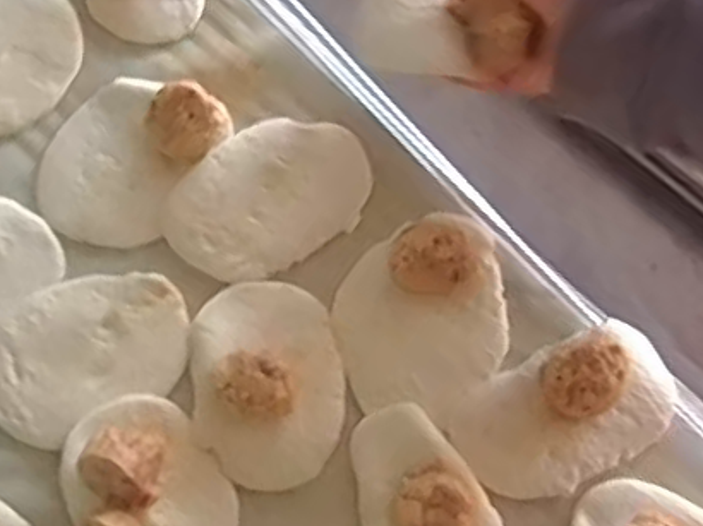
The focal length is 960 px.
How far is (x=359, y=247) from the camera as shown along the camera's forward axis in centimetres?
52.4

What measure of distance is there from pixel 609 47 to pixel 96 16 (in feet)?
0.964

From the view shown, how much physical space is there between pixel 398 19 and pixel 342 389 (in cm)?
20.2

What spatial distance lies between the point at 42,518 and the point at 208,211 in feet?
0.598

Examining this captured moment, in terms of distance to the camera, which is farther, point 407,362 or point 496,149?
point 496,149

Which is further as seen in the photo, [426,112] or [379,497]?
[426,112]

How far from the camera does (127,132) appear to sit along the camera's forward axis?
21.11 inches

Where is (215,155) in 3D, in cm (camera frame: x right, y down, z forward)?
(-7.5, -6.0, 52.9)

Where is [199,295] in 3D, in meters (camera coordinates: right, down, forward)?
(-0.082, 0.018, 0.518)

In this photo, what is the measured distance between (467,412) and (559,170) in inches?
10.30

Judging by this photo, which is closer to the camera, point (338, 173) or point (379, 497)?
point (379, 497)

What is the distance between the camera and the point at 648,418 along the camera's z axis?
497 mm

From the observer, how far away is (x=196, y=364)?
506mm

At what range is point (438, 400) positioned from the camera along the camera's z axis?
50.2cm

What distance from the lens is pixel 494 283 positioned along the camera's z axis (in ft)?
1.685

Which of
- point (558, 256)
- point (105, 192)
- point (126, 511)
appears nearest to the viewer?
point (126, 511)

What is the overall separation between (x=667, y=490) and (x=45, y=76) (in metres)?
0.407

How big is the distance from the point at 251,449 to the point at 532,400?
0.148 metres

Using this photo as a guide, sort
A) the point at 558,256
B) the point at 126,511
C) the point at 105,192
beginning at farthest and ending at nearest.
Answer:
1. the point at 558,256
2. the point at 105,192
3. the point at 126,511

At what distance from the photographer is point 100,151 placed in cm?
53.6

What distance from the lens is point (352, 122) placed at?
555 mm

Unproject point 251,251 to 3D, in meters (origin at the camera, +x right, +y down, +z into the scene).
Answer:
(-0.054, -0.007, 0.520)

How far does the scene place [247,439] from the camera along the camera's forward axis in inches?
19.63
